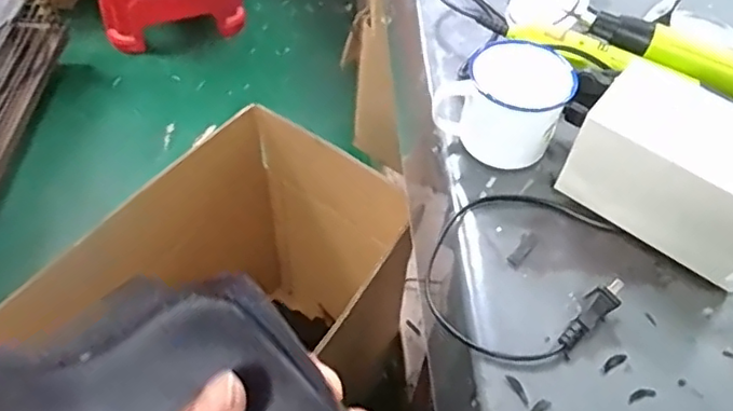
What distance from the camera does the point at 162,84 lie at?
172.6 cm

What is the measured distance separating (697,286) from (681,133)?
125mm

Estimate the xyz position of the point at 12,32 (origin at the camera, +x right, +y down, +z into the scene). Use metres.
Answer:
(-0.810, -0.397, 1.456)

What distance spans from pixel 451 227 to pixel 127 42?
1537 mm

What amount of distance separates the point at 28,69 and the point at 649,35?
4.736ft

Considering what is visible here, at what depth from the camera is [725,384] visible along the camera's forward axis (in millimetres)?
448

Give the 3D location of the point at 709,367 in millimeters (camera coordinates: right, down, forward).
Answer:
(246, 116, 455)

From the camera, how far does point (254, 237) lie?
1094mm

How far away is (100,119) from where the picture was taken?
1678 mm

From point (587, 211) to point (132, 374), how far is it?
0.411 metres

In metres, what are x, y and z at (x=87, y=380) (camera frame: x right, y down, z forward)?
(-0.100, 0.062, 0.235)

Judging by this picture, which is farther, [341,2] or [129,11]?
[341,2]

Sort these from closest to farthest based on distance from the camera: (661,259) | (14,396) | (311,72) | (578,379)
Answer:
(14,396) → (578,379) → (661,259) → (311,72)

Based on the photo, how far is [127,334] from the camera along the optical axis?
22.7 centimetres

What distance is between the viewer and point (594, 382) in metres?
0.443

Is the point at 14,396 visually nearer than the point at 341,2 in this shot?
Yes

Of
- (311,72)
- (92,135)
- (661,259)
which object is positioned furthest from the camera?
(311,72)

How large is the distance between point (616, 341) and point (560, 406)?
7.0cm

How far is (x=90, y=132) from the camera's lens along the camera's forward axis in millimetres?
1661

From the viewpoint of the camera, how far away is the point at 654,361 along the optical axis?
455mm

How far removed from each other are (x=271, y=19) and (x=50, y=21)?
2.089 feet

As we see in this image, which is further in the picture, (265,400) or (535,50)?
(535,50)

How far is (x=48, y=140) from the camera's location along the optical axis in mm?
1627
